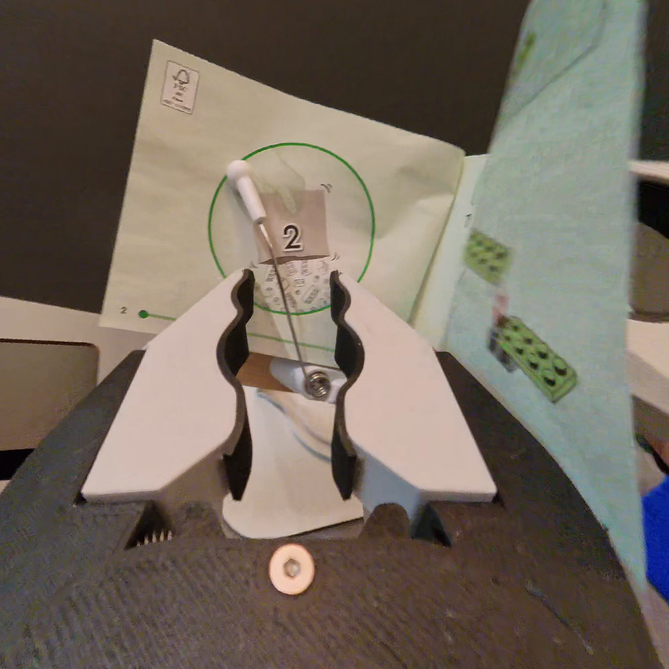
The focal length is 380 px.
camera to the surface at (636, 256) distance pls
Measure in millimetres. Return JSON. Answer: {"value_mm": 146}
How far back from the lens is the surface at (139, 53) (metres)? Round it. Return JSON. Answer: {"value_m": 0.11}
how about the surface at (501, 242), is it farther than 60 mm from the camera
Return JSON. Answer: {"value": true}
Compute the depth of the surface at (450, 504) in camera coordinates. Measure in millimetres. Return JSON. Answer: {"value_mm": 67}
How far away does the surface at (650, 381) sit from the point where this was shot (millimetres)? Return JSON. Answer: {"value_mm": 96}
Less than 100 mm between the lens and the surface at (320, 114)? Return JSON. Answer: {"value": false}
